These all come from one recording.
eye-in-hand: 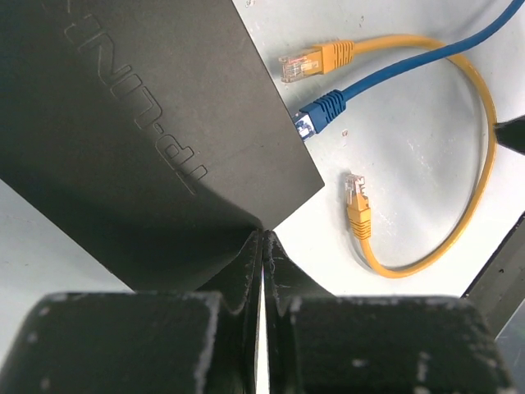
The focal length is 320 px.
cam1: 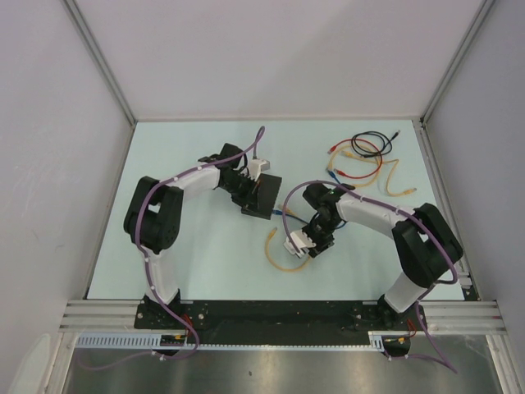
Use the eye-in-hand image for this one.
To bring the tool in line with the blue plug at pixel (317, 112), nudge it right.
